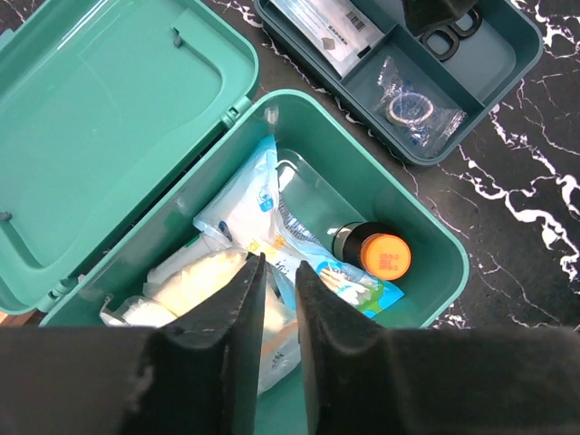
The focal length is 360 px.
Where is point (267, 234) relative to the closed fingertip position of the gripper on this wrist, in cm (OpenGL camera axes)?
(-0.9, 0.9, -9.5)

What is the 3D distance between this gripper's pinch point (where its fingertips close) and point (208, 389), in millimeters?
96

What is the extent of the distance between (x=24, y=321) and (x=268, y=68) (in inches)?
10.68

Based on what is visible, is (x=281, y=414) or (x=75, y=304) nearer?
(x=75, y=304)

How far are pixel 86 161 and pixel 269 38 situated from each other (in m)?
0.19

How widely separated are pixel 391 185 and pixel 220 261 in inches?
4.87

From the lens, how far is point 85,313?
225mm

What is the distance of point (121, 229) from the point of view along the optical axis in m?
0.21

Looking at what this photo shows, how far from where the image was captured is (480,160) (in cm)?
32.3

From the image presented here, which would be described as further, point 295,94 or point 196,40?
point 196,40

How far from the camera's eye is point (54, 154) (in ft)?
0.80

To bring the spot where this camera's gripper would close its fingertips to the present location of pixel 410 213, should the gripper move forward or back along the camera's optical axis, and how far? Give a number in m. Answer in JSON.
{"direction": "forward", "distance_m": 0.063}

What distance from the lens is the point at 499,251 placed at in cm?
32.2

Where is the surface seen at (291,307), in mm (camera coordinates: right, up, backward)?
(6, -67, -270)

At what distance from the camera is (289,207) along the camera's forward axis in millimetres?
320

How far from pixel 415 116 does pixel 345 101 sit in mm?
62

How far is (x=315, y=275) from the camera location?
0.397 feet

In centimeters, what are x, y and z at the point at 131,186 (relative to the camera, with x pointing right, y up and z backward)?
(-9.1, 2.0, -21.4)

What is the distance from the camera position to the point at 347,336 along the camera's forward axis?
7.0 cm

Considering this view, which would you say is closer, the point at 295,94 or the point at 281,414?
the point at 295,94

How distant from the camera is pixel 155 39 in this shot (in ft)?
0.80

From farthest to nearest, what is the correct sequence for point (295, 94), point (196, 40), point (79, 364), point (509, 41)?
1. point (509, 41)
2. point (196, 40)
3. point (295, 94)
4. point (79, 364)

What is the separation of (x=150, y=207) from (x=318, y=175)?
15.6 cm

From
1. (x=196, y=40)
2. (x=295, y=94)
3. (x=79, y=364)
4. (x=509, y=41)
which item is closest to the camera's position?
(x=79, y=364)

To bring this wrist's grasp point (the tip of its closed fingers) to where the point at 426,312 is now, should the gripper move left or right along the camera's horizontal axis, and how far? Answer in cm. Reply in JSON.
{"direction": "right", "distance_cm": 8.6}

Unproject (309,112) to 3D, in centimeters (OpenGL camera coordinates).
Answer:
(1.5, 6.3, -21.1)

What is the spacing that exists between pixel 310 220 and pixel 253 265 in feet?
0.63
